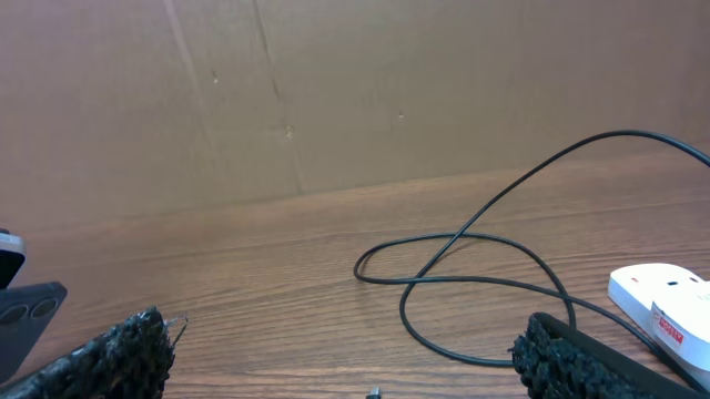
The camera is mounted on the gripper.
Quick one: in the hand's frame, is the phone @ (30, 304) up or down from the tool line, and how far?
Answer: It's 0.071 m down.
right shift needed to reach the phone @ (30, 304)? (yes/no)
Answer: no
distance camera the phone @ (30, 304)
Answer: Somewhere near 0.207 m.
